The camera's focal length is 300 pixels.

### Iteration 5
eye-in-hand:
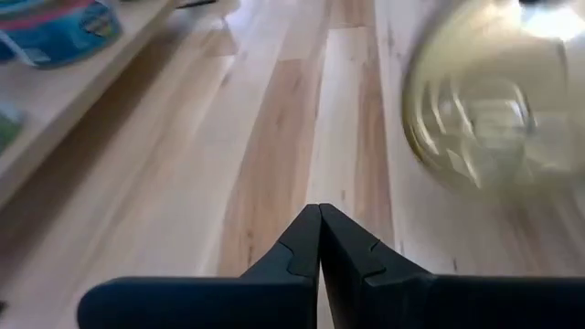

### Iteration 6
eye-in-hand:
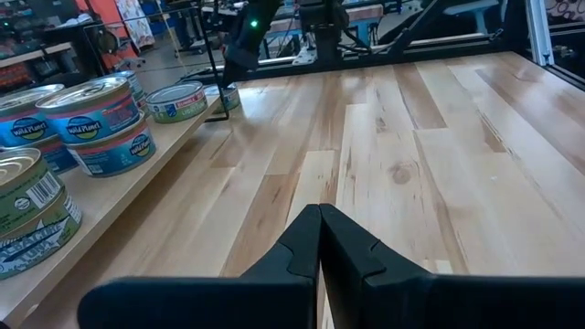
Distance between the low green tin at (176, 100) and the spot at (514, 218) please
about 0.407 m
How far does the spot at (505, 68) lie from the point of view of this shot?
about 0.505 m
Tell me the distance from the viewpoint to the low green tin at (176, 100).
about 0.412 m
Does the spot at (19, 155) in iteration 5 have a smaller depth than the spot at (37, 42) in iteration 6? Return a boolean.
true
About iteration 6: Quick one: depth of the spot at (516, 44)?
about 0.558 m
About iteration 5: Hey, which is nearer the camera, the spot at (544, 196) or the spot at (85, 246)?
the spot at (544, 196)
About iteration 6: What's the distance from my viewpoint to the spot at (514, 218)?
about 0.237 m
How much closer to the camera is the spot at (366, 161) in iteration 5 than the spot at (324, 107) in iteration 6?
0.324 m
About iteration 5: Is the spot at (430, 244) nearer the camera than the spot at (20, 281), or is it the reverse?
the spot at (430, 244)
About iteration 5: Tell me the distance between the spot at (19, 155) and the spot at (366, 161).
about 0.190 m
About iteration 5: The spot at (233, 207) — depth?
about 0.165 m
